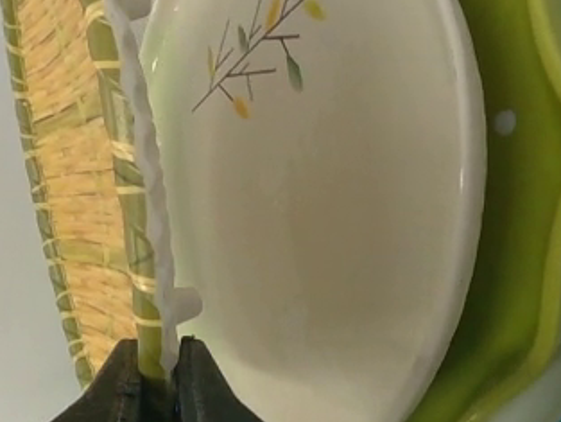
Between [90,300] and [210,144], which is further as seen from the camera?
[210,144]

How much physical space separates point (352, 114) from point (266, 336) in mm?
84

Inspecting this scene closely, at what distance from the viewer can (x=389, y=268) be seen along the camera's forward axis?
19.4 centimetres

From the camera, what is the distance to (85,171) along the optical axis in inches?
8.02

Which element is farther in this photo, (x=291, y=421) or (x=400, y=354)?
(x=291, y=421)

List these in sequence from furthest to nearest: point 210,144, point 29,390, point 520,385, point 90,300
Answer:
point 29,390 > point 210,144 > point 90,300 > point 520,385

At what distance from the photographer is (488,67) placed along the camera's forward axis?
7.54 inches

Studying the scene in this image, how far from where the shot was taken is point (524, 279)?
17.9cm

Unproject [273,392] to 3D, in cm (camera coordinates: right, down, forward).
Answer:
(-0.3, 6.2, 24.0)

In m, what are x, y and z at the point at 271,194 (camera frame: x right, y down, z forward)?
(-0.004, -0.005, 0.242)

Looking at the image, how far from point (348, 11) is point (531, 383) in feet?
0.364

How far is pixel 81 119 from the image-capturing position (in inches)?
7.71

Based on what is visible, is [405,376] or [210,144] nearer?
[405,376]

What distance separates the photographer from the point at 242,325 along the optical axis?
258mm

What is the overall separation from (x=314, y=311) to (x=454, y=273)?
2.28 inches

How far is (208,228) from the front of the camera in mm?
278

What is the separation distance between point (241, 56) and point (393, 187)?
0.302ft

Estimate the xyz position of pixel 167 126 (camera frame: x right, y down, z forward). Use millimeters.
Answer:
(-50, -37, 309)

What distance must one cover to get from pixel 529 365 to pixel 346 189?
0.068 metres

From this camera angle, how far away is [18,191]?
0.316 metres

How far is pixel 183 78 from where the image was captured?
29.5 cm

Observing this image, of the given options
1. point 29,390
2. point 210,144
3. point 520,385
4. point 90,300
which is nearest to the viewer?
point 520,385

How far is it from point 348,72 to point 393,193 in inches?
1.55
